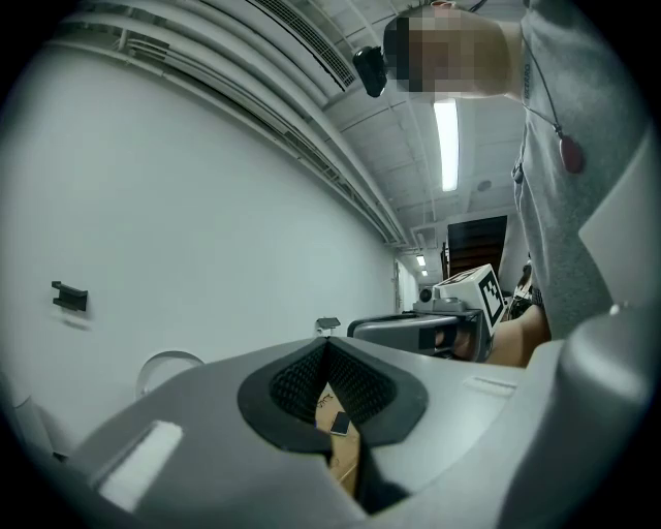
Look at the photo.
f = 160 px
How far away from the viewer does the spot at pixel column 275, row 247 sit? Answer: The z-distance from the camera to the spot at pixel column 275, row 247 is 3.6 feet.
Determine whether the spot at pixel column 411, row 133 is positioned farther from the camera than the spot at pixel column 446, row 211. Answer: No
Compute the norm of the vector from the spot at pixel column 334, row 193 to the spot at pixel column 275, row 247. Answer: Measured point to point, the spot at pixel column 334, row 193 and the spot at pixel column 275, row 247 are 3.5 feet apart.
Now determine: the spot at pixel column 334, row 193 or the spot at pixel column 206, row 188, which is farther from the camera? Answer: Looking at the spot at pixel column 334, row 193 and the spot at pixel column 206, row 188, the one further back is the spot at pixel column 334, row 193.
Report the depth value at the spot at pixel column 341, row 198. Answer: The distance between the lens and the spot at pixel column 341, row 198 is 6.1 feet.
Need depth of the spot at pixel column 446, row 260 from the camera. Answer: Measured from the camera, the spot at pixel column 446, row 260 is 9.4 feet away.
